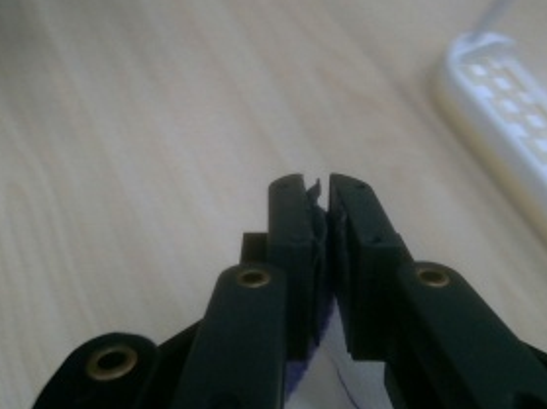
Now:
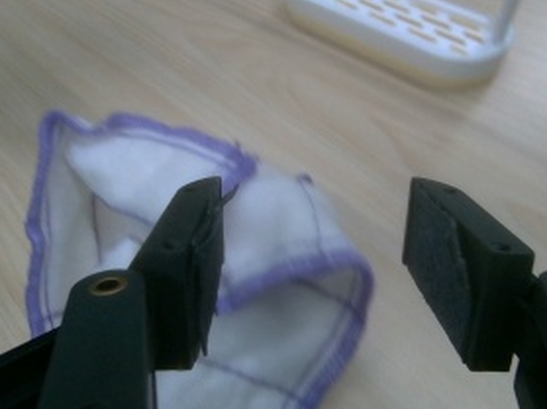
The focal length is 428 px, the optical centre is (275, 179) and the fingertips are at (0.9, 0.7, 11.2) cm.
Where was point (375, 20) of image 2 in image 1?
[528, 149]
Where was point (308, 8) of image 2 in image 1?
[462, 98]
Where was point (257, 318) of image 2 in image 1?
out of view
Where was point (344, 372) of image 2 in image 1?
out of view
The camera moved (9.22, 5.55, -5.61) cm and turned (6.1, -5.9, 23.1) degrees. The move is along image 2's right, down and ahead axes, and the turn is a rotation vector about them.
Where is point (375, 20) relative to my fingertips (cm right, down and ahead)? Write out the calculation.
In image 1: (528, 149)
Lens distortion: small
Without the rotation = (528, 149) rotated by (-6.1, 5.9, -23.1) degrees = (561, 82)
Shift in x = 561 − 375 = 186 px
Pixels from centre = 561 − 275 = 286 px
Depth = (focal length × move right − pixels from centre × move ahead) / shift = (428 × 9.22 − 286 × (-5.61)) / 186 = (3946.16 − (-1604.46)) / 186 = 5550.62 / 186 = 29.8 cm
Right of the camera = (x − centre x) × depth / focal length = (375 − 275) × 29.8 / 428 = 7.0 cm
Down from the camera = (y − centre y) × depth / focal length = (20 − 179) × 29.8 / 428 = -11.1 cm
From the fingertips = (right, down, depth) − fingertips = (7.0, -11.1, 29.8) − (0.9, 0.7, 11.2) = (6.1, -11.8, 18.6) cm
Would the fingertips close on that exact spot? no
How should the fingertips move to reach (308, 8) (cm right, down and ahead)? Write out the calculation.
In image 1: (462, 98)
Lens distortion: small
Without the rotation = (462, 98) rotated by (-6.1, 5.9, -23.1) degrees = (471, 64)
Shift in x = 471 − 308 = 163 px
Pixels from centre = 471 − 275 = 196 px
Depth = (focal length × move right − pixels from centre × move ahead) / shift = (428 × 9.22 − 196 × (-5.61)) / 163 = (3946.16 − (-1099.56)) / 163 = 5045.72 / 163 = 31.0 cm
Right of the camera = (x − centre x) × depth / focal length = (308 − 275) × 31.0 / 428 = 2.4 cm
Down from the camera = (y − centre y) × depth / focal length = (8 − 179) × 31.0 / 428 = -12.4 cm
From the fingertips = (right, down, depth) − fingertips = (2.4, -12.4, 31.0) − (0.9, 0.7, 11.2) = (1.5, -13.1, 19.8) cm
Would the fingertips close on that exact spot? no
